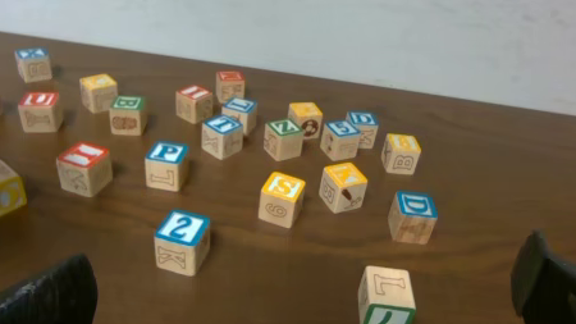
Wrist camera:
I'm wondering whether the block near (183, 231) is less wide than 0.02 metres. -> no
